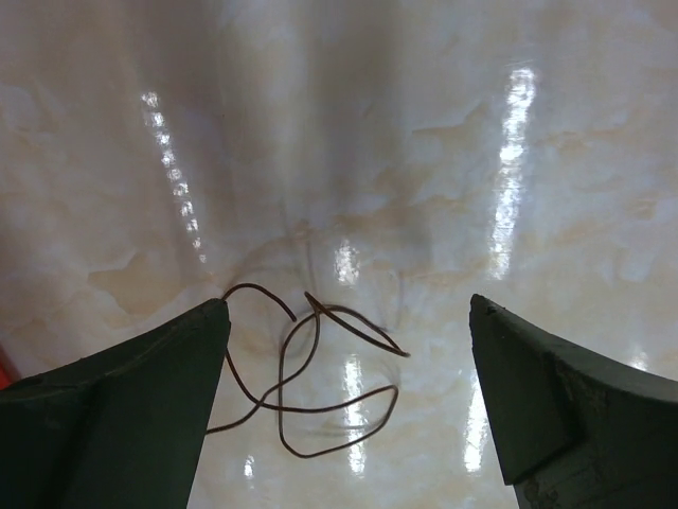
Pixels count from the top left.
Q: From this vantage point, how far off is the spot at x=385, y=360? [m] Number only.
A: 0.199
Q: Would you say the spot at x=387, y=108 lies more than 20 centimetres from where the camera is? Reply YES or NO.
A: NO
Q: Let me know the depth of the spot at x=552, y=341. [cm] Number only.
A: 9.9
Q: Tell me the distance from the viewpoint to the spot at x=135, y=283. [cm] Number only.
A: 18.1
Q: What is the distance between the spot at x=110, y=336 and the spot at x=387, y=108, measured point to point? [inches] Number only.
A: 6.4
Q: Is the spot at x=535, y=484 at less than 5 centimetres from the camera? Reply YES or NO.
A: NO
